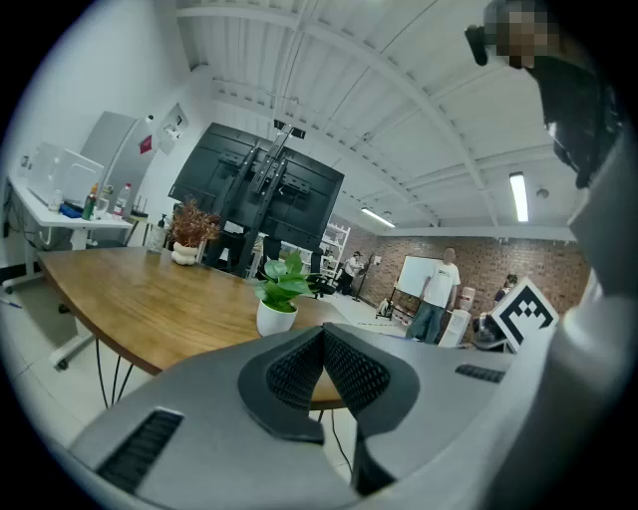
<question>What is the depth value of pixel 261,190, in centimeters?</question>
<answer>Somewhere near 93.4 cm.</answer>
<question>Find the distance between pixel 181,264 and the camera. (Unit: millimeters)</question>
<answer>Its depth is about 506 mm.</answer>
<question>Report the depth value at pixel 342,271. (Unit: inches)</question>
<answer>184.9 in, roughly.</answer>
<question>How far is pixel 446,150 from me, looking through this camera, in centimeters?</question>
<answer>The camera is 165.1 cm from pixel 446,150.</answer>
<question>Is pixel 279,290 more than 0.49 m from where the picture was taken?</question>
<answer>no</answer>
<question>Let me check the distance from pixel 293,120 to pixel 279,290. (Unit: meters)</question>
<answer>My estimate is 2.748 m.</answer>
